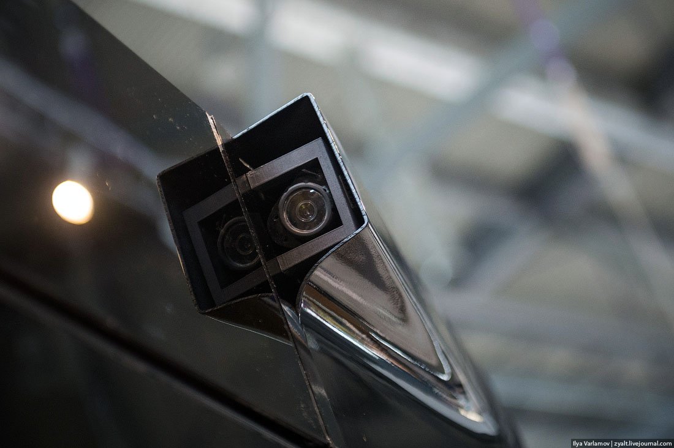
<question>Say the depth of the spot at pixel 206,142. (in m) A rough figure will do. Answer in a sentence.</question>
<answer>The spot at pixel 206,142 lies at roughly 0.34 metres from the camera.</answer>
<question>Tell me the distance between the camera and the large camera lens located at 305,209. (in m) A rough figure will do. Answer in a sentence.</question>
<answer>Seen from the camera, the large camera lens located at 305,209 lies at a depth of 0.35 metres.</answer>
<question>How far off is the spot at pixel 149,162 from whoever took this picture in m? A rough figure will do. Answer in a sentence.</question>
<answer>Seen from the camera, the spot at pixel 149,162 lies at a depth of 0.33 metres.</answer>
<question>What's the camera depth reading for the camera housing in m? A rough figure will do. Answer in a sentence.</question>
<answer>The camera sees the camera housing at a depth of 0.35 metres.</answer>
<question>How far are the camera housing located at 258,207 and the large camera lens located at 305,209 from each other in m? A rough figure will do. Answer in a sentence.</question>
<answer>The estimated distance from the large camera lens located at 305,209 to the camera housing located at 258,207 is 0.02 metres.</answer>
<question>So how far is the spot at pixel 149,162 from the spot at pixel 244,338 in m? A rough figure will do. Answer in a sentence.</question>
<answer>The Euclidean distance from the spot at pixel 149,162 to the spot at pixel 244,338 measures 0.07 metres.</answer>
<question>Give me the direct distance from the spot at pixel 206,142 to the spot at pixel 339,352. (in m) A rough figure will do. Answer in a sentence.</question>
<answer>The spot at pixel 206,142 and the spot at pixel 339,352 sit about 0.09 metres from each other.</answer>
